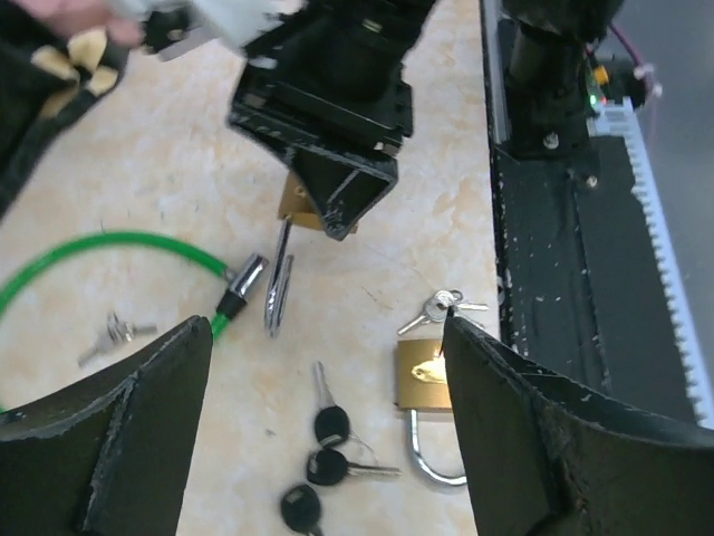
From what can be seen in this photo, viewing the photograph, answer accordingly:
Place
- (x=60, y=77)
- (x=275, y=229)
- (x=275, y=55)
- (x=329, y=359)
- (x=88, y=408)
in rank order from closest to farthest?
(x=88, y=408), (x=275, y=55), (x=329, y=359), (x=275, y=229), (x=60, y=77)

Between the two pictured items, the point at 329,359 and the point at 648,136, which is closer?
the point at 329,359

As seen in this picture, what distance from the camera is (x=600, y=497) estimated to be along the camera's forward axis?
0.215 ft

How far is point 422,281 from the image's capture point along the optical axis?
0.400 m

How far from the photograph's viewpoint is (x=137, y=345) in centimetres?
38.4

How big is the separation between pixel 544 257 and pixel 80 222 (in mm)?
426

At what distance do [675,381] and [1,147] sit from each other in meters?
0.616

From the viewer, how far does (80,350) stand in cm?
38.6

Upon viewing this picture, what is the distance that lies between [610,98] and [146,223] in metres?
0.462

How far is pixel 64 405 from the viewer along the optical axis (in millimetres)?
80

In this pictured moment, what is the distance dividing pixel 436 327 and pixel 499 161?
0.177 meters

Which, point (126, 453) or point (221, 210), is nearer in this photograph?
point (126, 453)

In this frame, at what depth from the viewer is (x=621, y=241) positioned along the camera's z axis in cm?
40.0

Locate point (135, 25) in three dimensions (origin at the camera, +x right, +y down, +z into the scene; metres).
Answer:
(-0.111, -0.122, 0.234)

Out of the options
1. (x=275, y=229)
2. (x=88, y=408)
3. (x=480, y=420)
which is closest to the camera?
(x=88, y=408)

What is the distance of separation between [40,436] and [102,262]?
411 mm

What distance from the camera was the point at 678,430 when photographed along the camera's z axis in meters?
0.069

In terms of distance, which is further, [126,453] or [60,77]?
[60,77]

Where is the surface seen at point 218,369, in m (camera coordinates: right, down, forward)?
(-0.109, 0.079, 0.371)

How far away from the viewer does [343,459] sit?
1.073ft

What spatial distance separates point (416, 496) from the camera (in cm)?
32.1

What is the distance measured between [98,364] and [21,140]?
0.273 metres

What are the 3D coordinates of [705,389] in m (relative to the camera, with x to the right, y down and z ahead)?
(0.236, 0.082, 0.340)
